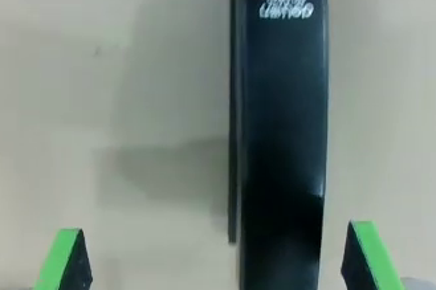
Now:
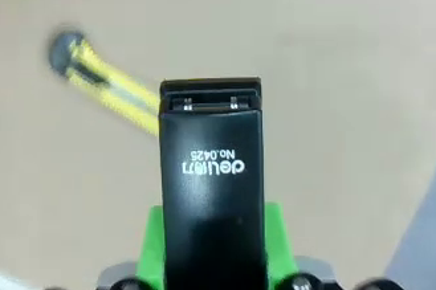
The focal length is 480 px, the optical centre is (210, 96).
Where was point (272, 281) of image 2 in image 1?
on the gripper
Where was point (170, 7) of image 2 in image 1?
[158, 258]
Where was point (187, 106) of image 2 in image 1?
moved
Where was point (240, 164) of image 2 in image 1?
moved
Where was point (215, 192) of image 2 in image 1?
moved
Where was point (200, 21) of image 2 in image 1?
[215, 273]
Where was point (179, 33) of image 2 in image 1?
out of view
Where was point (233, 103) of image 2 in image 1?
moved
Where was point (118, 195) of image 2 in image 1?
out of view
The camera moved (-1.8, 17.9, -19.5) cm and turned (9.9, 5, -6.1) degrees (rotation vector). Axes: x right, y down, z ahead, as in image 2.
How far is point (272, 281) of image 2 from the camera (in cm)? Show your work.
In image 1: it moves with the camera, so can't triangulate
Depth: about 11.3 cm
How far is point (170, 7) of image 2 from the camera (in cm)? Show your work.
In image 1: (158, 258)
Lens distortion: too large to triangulate
Depth: about 38.8 cm
